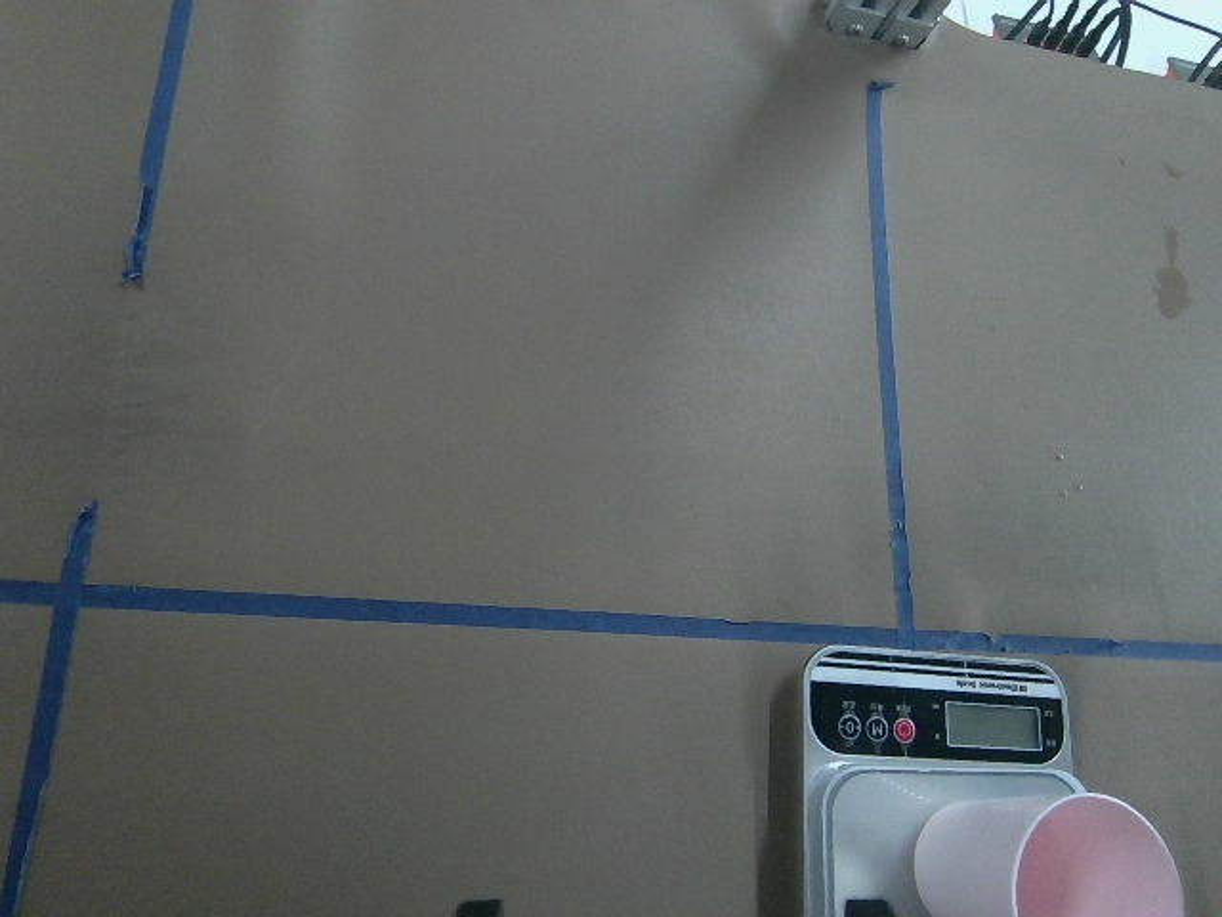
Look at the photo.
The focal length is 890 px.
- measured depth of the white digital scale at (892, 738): 43.5 centimeters
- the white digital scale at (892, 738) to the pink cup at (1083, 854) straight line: 9.2 centimeters
